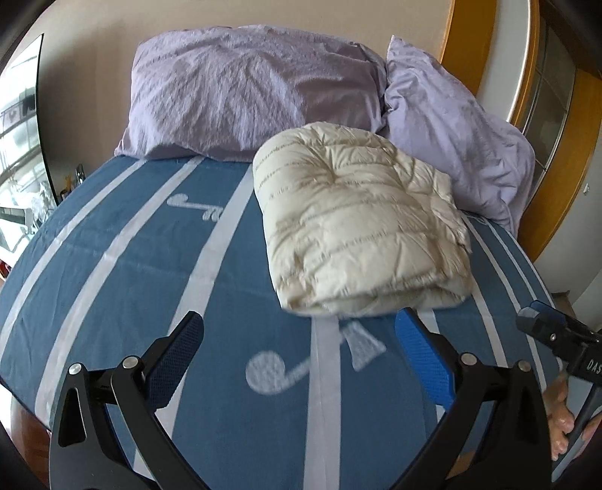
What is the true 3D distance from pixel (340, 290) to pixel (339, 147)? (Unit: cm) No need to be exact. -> ~21 cm
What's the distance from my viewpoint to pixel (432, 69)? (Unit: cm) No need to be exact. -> ~36 cm
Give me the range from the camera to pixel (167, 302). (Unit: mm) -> ~197 mm
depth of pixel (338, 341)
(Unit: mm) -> ~207 mm
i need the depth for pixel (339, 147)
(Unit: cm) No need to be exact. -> ~31 cm
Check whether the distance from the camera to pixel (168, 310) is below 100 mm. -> no
